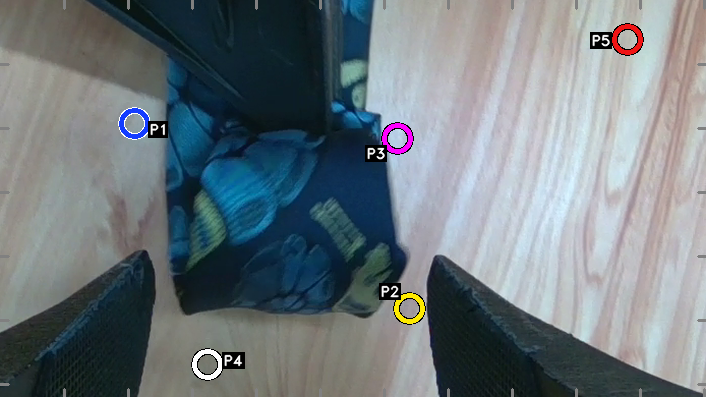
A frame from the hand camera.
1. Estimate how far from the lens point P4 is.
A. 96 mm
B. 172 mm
B.
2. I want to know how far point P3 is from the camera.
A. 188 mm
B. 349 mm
A.
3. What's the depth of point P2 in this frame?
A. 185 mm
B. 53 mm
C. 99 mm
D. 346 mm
A.
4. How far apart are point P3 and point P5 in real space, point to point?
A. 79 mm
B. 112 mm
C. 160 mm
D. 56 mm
A.
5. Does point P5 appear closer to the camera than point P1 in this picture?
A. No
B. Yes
A.
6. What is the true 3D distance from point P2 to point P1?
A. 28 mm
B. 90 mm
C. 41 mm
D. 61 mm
B.
